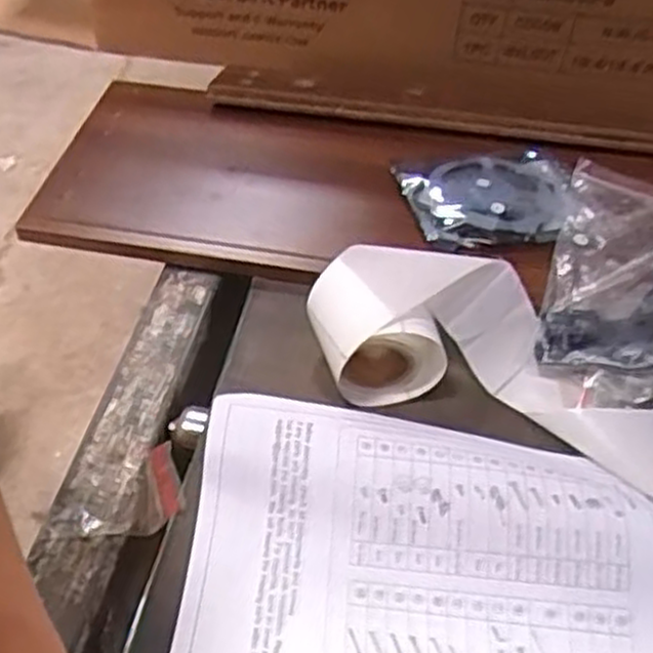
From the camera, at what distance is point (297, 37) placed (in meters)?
0.819

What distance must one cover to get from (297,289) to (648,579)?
0.307m

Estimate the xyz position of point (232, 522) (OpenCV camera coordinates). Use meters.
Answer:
(-0.056, 0.116, 0.465)

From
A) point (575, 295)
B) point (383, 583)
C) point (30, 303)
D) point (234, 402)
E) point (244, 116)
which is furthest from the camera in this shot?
point (30, 303)

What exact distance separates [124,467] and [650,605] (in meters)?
0.315

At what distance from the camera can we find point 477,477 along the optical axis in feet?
1.556

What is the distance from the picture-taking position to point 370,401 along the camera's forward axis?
0.549 m

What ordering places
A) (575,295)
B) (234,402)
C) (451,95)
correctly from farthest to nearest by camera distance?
(451,95)
(575,295)
(234,402)

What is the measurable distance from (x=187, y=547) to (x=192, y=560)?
0.038 feet

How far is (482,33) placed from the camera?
2.625 feet

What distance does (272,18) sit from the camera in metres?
0.801

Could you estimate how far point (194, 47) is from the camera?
82.7 cm

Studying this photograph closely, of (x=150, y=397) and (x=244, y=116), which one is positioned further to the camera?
(x=244, y=116)

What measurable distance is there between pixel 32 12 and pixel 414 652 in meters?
0.833

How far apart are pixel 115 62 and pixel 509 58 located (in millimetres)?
1952

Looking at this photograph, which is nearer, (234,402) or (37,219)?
(234,402)

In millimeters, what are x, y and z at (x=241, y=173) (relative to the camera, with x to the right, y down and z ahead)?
(-76, -134, 701)

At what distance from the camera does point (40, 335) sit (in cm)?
185.9

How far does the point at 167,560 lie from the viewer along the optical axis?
45.9cm

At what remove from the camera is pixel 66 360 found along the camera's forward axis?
1756 mm

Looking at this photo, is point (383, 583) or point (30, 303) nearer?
point (383, 583)

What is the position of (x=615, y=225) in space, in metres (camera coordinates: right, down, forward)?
(0.224, -0.079, 0.642)

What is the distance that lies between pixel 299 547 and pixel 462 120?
450mm
